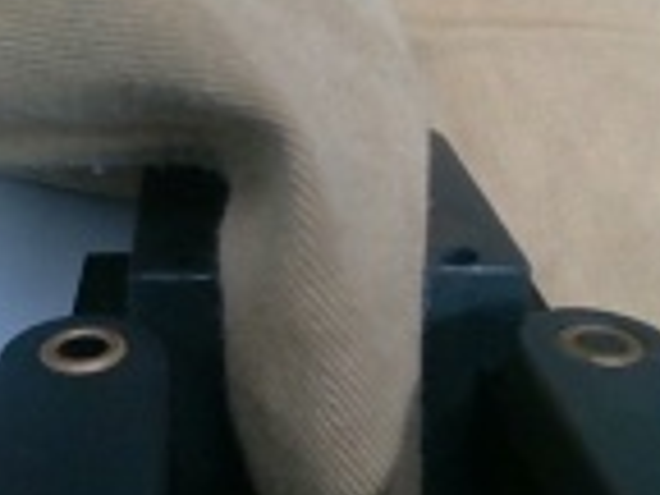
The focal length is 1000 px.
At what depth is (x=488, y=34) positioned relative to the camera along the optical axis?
10.9cm

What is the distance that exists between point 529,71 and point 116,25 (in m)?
0.053

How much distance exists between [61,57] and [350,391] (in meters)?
0.032

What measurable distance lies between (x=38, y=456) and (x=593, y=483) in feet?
0.121

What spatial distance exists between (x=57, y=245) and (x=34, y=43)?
0.108ft

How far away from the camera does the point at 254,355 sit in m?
0.076

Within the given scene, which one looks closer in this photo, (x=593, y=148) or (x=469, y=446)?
(x=469, y=446)

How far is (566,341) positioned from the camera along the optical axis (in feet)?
0.265

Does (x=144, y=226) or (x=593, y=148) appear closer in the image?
(x=144, y=226)

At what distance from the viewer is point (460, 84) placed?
0.108m

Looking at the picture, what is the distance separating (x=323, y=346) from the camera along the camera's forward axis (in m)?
0.074

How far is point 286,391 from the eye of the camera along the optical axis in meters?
0.075

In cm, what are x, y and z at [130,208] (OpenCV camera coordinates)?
(-2.0, -0.4, 9.9)

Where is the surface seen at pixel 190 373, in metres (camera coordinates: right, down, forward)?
(-0.012, 0.010, 0.081)

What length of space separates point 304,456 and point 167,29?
1.30 inches

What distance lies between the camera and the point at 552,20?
0.360 feet

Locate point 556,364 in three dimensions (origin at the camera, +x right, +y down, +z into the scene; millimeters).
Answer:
(17, 9, 78)

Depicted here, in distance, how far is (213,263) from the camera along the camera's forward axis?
0.078 metres

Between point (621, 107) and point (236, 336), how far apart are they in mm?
54

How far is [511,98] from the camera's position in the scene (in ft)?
0.355
